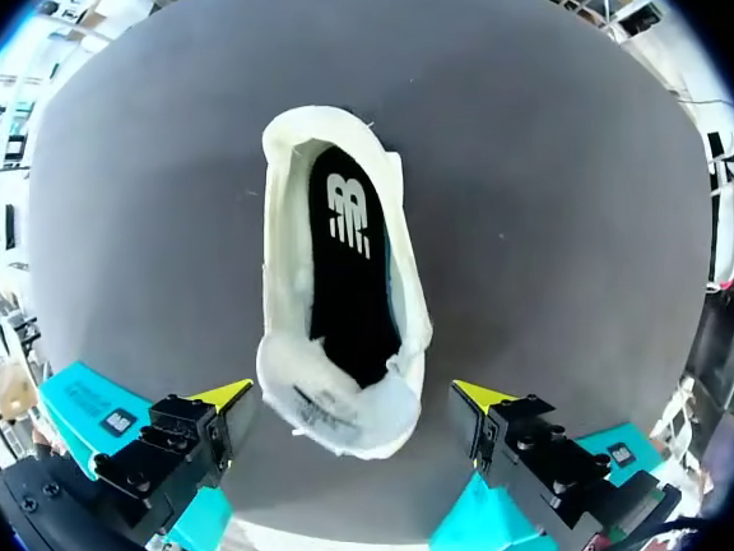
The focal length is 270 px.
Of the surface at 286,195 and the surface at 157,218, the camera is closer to the surface at 286,195.
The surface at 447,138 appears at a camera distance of 20.5 cm.
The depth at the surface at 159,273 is 24.0 cm.
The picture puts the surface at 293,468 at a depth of 28.9 cm.
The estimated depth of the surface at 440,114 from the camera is 20.1 cm.
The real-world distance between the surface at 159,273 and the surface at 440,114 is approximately 33.2 cm.
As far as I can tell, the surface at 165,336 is 25.7 cm from the camera.
